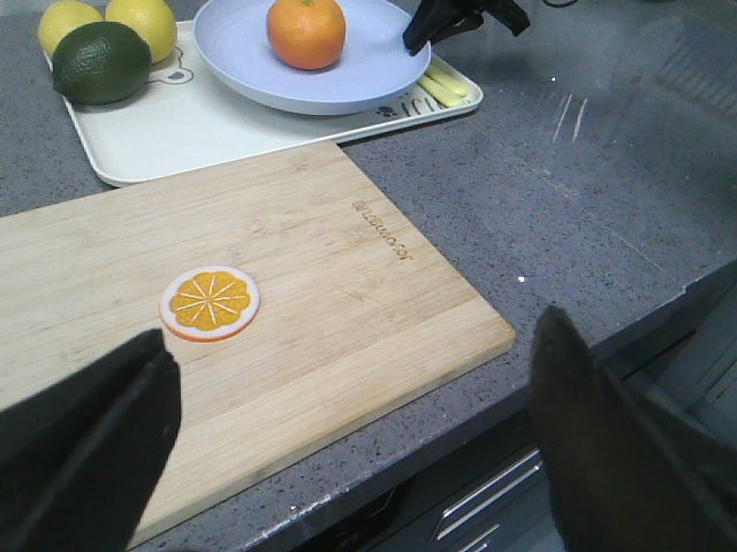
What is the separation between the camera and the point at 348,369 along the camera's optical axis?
32.0 cm

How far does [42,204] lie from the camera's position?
0.41 meters

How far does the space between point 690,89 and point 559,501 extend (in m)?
0.68

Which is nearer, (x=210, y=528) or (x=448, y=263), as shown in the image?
(x=210, y=528)

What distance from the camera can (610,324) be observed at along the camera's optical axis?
0.38m

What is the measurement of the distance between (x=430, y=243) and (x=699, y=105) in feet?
1.36

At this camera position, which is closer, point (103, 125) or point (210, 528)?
point (210, 528)

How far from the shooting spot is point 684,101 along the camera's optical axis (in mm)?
620

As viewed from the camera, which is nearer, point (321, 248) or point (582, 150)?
point (321, 248)

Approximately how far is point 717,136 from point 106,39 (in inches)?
22.80

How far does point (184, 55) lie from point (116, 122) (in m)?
0.14

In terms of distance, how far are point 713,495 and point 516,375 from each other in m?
0.28

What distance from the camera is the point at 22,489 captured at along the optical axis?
6.4 cm

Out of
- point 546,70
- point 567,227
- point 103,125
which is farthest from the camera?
point 546,70

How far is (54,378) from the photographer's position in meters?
0.29

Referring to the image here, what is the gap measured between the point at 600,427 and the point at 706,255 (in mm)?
420

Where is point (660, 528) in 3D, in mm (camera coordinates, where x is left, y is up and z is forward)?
(-36, -35, 71)

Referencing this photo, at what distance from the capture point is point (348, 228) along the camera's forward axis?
40.5cm

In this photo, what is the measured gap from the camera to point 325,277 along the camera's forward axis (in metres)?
0.37

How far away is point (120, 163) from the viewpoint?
44.9 centimetres

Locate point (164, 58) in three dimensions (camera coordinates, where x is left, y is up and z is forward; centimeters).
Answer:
(20.2, 18.9, 55.9)

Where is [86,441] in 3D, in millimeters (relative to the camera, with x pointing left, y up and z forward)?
(37, -25, 76)

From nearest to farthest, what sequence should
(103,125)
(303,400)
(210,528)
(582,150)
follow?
1. (210,528)
2. (303,400)
3. (103,125)
4. (582,150)
